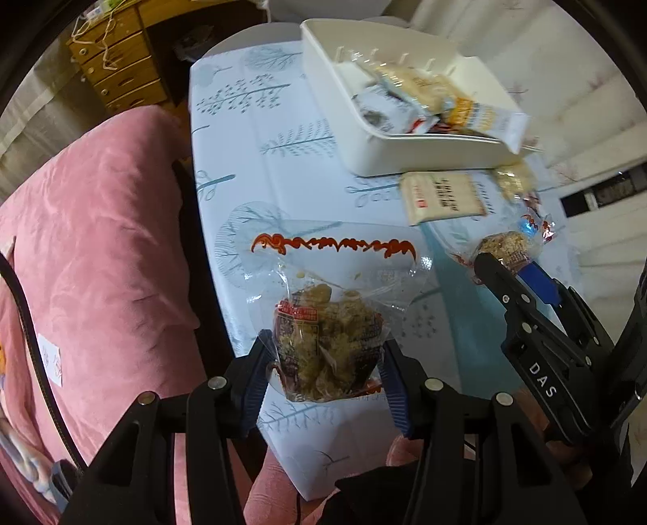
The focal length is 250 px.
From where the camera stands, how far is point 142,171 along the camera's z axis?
0.364 m

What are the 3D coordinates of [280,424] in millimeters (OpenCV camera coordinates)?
(-40, 145, 206)

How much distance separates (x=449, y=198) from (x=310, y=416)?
0.918ft

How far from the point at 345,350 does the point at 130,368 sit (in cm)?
40.1

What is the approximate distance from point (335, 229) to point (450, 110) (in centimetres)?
24.4

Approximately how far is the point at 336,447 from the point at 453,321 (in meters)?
0.185

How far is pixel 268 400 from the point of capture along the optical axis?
0.686 feet

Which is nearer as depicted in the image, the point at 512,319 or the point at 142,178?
the point at 512,319

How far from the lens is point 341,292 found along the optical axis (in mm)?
99

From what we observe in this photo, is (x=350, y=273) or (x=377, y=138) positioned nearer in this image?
(x=350, y=273)

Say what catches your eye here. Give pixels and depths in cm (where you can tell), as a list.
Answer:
- clear-bagged snack (328, 347)
- counter (250, 133): 24.6 cm

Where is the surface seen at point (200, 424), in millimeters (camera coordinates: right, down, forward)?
(-34, 43, 55)

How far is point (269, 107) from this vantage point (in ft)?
0.839

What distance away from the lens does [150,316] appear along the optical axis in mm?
350

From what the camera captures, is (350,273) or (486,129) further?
(486,129)

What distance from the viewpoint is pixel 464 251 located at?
0.858 ft

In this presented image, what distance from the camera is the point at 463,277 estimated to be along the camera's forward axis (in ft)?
0.840

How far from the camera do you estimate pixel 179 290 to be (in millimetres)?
449
